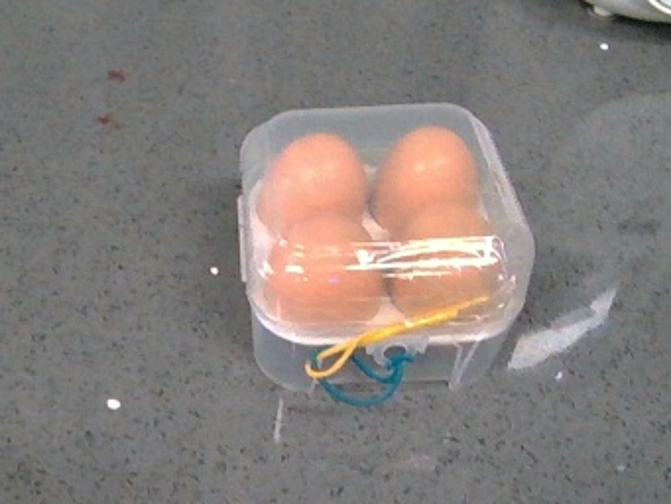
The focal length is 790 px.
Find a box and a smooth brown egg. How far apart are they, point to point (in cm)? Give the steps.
Box: pixel (386, 237), depth: about 27.7 cm
Smooth brown egg: pixel (426, 172), depth: about 28.9 cm
Difference in the image plane: about 3.1 cm
Depth difference = 28.9 - 27.7 = 1.2 cm
Straight-line distance = sqrt(difference in the image plane^2 + depth difference^2) = sqrt(3.1^2 + 1.2^2) = 3.3 cm
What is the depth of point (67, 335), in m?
0.316
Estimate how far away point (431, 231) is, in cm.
26.9
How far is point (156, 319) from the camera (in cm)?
32.1
